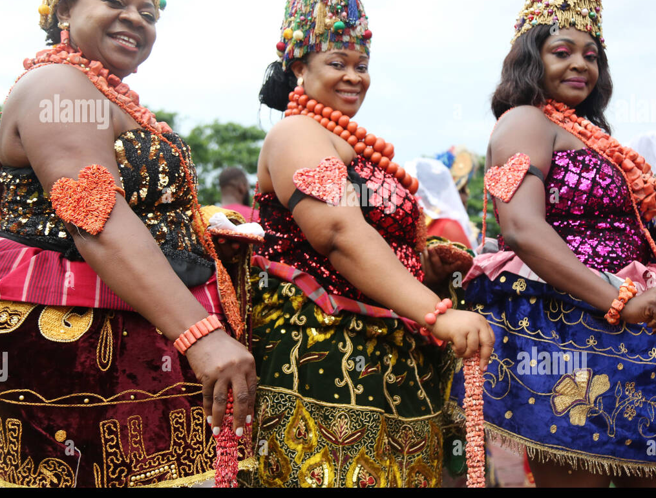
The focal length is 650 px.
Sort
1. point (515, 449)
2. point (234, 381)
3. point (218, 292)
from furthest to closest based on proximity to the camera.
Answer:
point (515, 449), point (218, 292), point (234, 381)

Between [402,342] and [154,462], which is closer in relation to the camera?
[154,462]

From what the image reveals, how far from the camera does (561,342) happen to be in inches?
88.3

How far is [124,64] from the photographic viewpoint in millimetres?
1869

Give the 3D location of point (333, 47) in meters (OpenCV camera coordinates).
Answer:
(0.02, -0.66, 2.13)

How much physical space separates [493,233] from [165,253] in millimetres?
14361

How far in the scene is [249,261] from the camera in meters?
2.08

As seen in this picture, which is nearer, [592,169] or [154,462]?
[154,462]

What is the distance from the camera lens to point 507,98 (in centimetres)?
246

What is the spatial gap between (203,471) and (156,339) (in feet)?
1.22

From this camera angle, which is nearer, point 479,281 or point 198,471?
point 198,471

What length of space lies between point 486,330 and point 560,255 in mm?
556

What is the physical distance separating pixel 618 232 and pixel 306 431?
4.23 ft

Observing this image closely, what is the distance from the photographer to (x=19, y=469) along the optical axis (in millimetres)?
1676

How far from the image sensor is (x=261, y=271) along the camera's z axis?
2180 millimetres

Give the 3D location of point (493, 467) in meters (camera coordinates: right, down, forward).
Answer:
(1.16, 1.53, 4.58)

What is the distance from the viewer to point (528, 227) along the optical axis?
2.09 meters

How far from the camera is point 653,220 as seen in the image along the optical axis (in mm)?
2546

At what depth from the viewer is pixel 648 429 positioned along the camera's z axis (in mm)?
2162

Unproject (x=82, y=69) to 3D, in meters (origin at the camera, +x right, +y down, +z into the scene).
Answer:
(-0.65, -0.48, 1.76)

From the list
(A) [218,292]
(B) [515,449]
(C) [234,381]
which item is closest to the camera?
(C) [234,381]

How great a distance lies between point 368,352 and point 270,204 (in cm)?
58

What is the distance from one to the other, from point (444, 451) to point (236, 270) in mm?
1137
